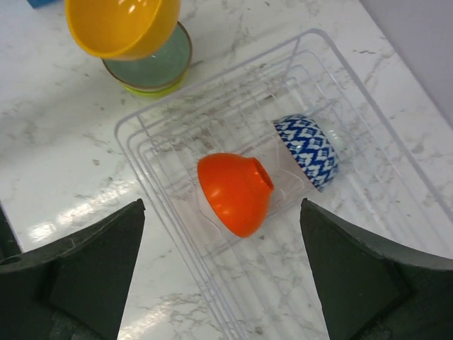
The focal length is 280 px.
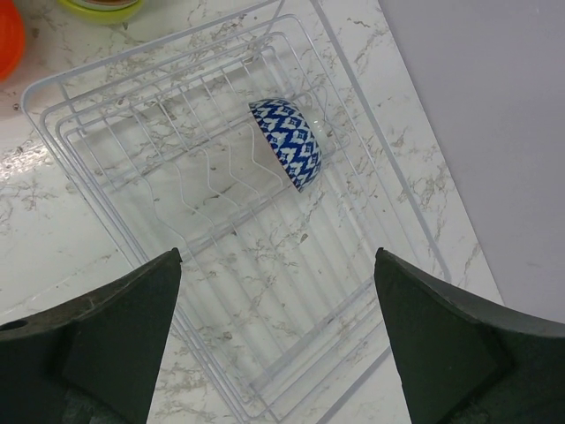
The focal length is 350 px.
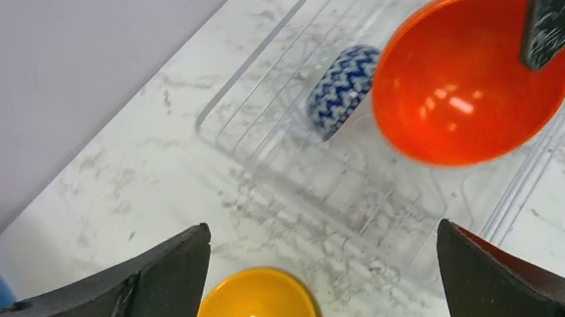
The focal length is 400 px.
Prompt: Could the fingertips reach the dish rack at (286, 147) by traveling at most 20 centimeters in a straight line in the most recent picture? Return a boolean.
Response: false

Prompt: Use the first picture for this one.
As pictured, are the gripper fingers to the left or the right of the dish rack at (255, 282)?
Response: left

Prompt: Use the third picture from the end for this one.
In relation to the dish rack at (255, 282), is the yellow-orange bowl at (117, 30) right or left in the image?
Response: left

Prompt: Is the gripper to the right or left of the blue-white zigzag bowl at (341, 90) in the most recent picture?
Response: left

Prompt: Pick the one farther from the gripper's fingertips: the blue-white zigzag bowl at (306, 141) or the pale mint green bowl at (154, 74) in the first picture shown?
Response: the pale mint green bowl

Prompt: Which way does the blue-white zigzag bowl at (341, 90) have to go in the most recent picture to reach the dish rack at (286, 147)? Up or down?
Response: down

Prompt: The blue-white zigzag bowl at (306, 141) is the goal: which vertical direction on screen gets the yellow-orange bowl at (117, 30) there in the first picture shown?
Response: down

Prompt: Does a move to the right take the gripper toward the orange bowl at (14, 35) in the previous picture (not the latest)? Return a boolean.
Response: false

